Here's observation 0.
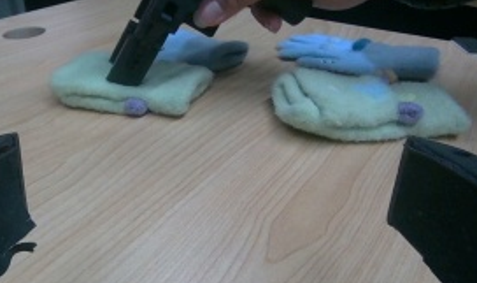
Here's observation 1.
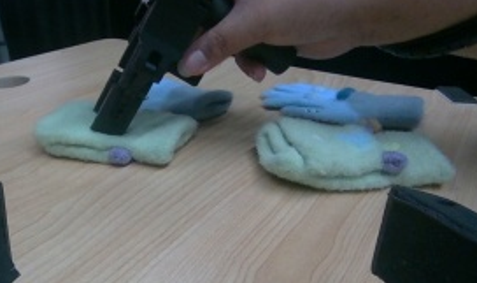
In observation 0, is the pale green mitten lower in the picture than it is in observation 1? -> No
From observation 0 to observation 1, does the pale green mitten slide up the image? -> No
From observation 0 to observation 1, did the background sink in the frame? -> Yes
